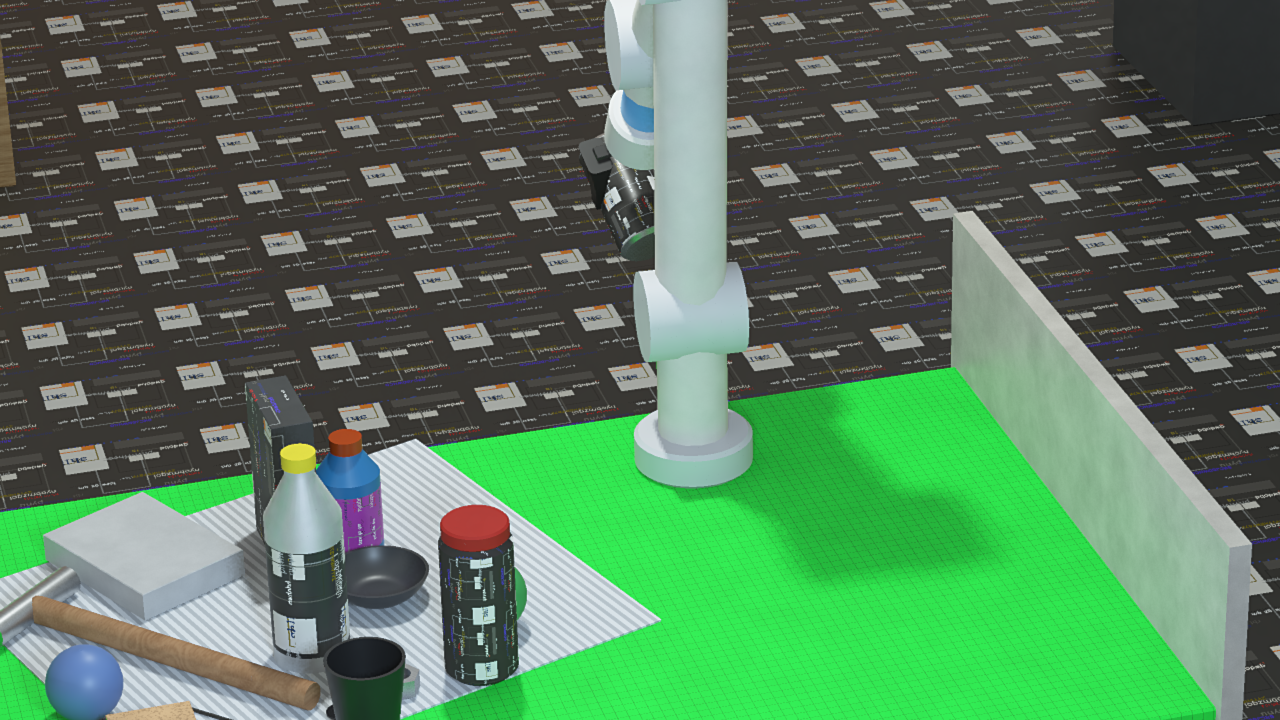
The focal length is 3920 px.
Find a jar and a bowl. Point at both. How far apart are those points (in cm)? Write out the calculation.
Jar: pixel (478, 595), depth ~ 334.2 cm
Bowl: pixel (383, 575), depth ~ 355.1 cm
Offset across the image ~ 9.5 cm
Depth offset = 355.1 - 334.2 = 20.9 cm
Straight-line distance = sqrt(offset across the image**2 + depth offset**2) = sqrt(9.5**2 + 20.9**2) = 23.0 cm
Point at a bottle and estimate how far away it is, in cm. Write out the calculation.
Pixel: (305, 565)
Edges: (296, 444), (314, 672)
Apparent span = sqrt((314 - 296)**2 + (672 - 444)**2) = 229 px
True span ~ 20.9 cm
Depth = focal length * true span / apparent span = 3920 * 20.9 / 229 = 357.8 cm
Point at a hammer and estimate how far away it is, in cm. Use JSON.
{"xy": [146, 642], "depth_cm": 342.7}
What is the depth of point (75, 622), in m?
3.46
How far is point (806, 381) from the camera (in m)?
5.37
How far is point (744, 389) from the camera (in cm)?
535.7
